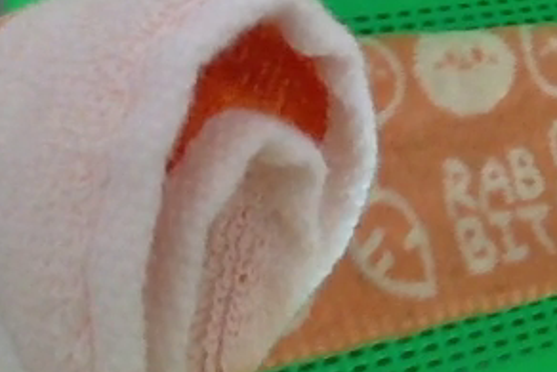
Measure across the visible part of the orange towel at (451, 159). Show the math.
Real span: about 12.3 cm
Edges: (419, 37), (491, 310)
Apparent span = sqrt((491 - 419)^2 + (310 - 37)^2) = 282 px
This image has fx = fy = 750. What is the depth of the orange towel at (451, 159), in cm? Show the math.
Depth = focal length * real span / apparent span = 750 * 12.3 / 282 = 32.7 cm
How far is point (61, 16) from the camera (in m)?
0.079
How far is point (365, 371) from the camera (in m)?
0.313
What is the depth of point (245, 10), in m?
0.069
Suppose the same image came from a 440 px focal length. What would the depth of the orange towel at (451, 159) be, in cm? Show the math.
Depth = focal length * real span / apparent span = 440 * 12.3 / 282 = 19.2 cm
